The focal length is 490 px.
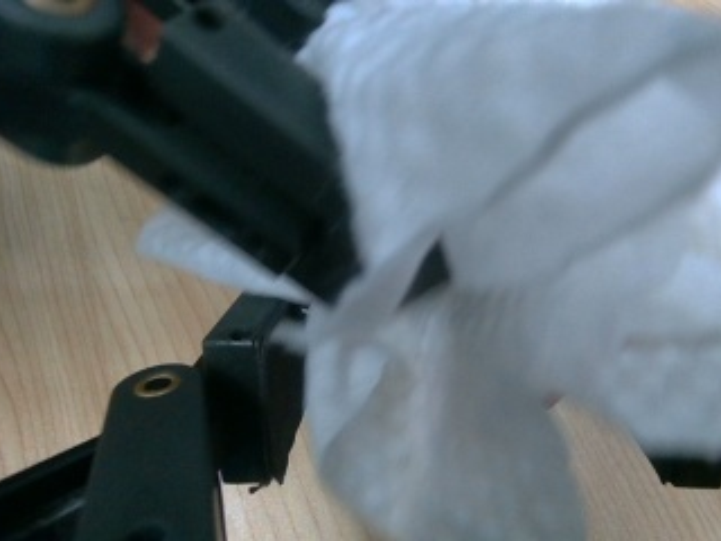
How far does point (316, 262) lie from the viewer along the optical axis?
51 mm

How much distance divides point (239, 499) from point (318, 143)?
5.08 inches

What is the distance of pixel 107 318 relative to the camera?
0.18m

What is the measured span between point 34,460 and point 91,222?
0.09 meters

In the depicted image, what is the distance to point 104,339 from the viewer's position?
0.17 metres

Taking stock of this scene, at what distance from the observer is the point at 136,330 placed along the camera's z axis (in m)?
0.17

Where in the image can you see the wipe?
[604, 246]

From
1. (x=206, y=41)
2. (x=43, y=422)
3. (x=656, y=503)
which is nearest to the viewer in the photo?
(x=206, y=41)

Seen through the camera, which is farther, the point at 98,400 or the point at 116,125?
the point at 98,400

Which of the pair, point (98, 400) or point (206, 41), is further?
point (98, 400)

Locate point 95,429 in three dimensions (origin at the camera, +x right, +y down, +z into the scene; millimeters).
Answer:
(-81, 49, 158)

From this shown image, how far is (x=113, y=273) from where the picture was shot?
188 mm

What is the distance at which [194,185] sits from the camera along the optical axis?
49 mm

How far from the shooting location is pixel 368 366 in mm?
59

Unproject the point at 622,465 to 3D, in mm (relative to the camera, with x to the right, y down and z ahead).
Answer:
(79, 59, 140)

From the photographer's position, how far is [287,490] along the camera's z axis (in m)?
0.14
